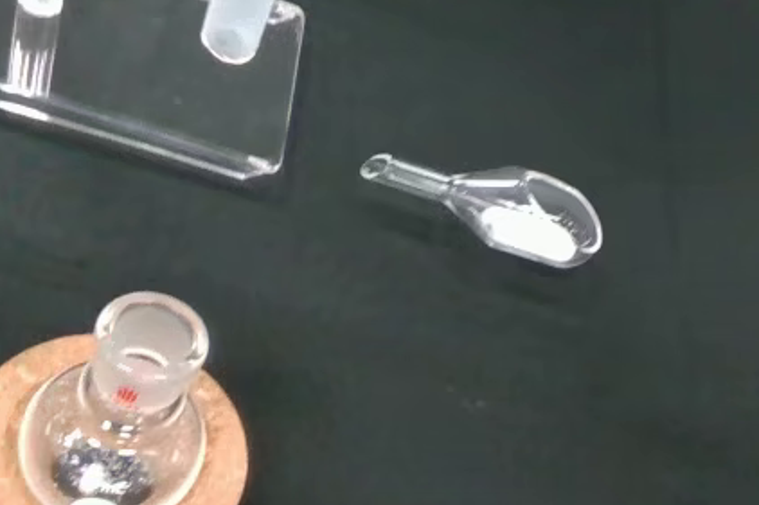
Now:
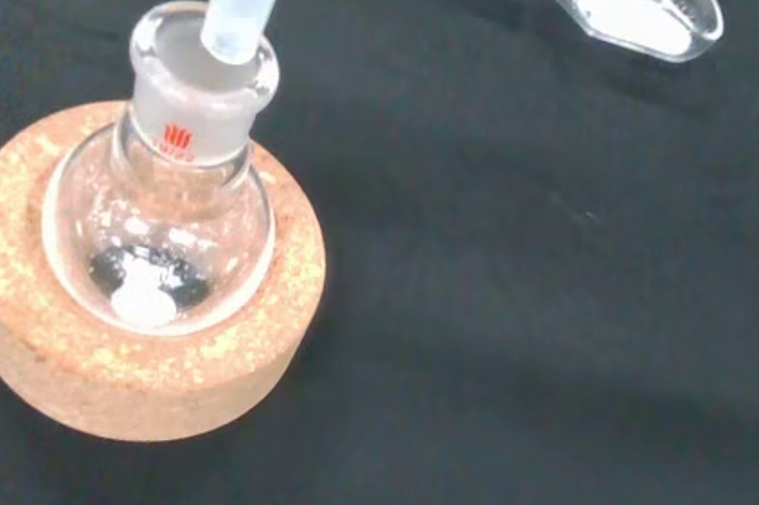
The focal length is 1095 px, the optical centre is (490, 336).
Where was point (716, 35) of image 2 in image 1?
[596, 248]
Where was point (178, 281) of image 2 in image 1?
[125, 488]
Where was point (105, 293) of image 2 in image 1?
[65, 500]
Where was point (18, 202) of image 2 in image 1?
[0, 424]
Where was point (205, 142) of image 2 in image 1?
[148, 398]
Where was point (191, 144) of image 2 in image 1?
[137, 400]
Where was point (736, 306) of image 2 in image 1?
[602, 481]
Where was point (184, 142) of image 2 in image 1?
[132, 399]
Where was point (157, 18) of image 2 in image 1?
[116, 308]
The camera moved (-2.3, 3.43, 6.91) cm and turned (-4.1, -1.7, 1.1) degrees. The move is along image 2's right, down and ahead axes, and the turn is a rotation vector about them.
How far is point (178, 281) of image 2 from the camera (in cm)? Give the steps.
Match in image 1: (125, 488)
Lens distortion: small
Without the rotation = (125, 488) rotated by (4.1, 1.7, -1.1) degrees = (166, 414)
Shift in y = 414 - 281 = 133 px
Pixels from centre = 414 - 336 = 78 px
Depth = (focal length * move down - pixels from centre * move ahead) / shift = (1095 * 3.43 - 78 * 6.91) / 133 = (3755.85 - 538.98) / 133 = 3216.87 / 133 = 24.2 cm
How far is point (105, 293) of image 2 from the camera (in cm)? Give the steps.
Match in image 1: (65, 500)
Lens distortion: small
Without the rotation = (65, 500) rotated by (4.1, 1.7, -1.1) degrees = (108, 427)
Shift in y = 427 - 293 = 134 px
Pixels from centre = 427 - 336 = 91 px
Depth = (focal length * move down - pixels from centre * move ahead) / shift = (1095 * 3.43 - 91 * 6.91) / 134 = (3755.85 - 628.81) / 134 = 3127.04 / 134 = 23.3 cm
